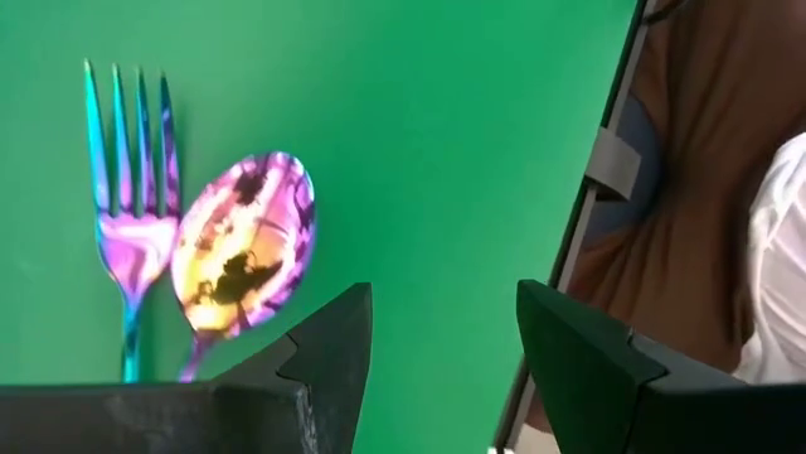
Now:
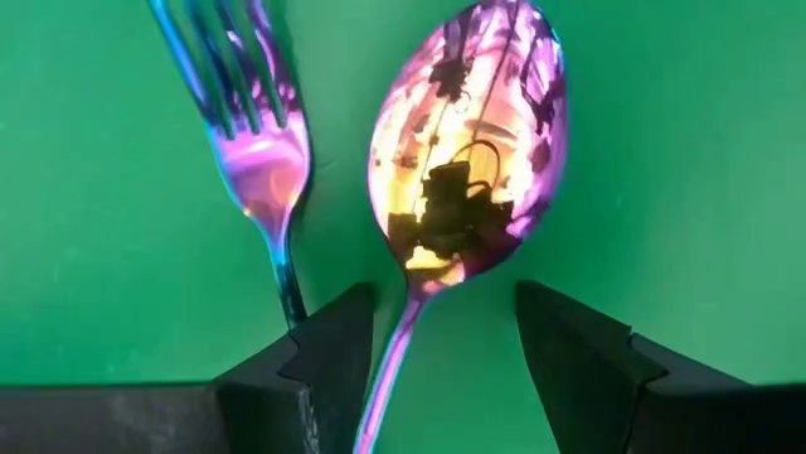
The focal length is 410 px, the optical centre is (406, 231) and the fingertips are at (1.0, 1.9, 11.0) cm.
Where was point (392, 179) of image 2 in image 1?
[191, 258]
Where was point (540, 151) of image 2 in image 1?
[300, 246]
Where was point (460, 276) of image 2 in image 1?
[235, 331]
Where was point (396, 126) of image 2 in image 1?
[202, 218]
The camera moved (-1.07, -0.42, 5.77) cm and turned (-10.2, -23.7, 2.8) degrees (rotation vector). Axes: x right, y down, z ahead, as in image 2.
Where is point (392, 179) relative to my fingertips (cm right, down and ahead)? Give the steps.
Same point in image 1: (191, 258)
Lens distortion: small, but there's too little parallax to triangulate reliably
Estimated depth ~ 9.4 cm
Right of the camera = (x - centre x) * depth / focal length = (392 - 406) * 9.4 / 410 = -0.3 cm
Down from the camera = (y - centre y) * depth / focal length = (179 - 231) * 9.4 / 410 = -1.2 cm
From the fingertips = (right, down, depth) - fingertips = (-0.3, -1.2, 9.4) - (1.0, 1.9, 11.0) = (-1.3, -3.1, -1.6) cm
Would the fingertips close on that exact spot? no
